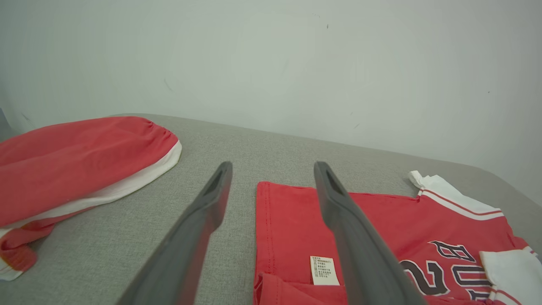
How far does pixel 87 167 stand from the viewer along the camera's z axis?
0.683 ft

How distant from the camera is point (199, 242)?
6.7 centimetres

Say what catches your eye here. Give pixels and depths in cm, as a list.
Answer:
- jersey (381,220): 27.2 cm
- red garment (76,161): 20.7 cm

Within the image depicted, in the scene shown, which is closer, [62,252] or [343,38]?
[62,252]

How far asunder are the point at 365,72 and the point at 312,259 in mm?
528

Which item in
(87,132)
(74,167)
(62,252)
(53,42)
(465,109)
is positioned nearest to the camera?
(62,252)

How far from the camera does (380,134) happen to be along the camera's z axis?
0.67m

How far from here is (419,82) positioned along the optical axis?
1.904ft

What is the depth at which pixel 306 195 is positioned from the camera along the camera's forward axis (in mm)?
286

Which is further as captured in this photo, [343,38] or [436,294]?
[343,38]

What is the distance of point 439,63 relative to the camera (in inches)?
21.78

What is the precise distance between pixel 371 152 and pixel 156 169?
17.05 inches

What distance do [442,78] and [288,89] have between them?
0.44 m

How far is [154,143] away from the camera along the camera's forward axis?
11.40 inches

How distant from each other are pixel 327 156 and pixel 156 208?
0.977 feet

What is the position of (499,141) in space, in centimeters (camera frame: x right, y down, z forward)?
(81.6, -1.7, 68.7)

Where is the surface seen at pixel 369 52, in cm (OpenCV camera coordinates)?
(26.3, -24.8, 53.8)

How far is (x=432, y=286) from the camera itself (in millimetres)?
209
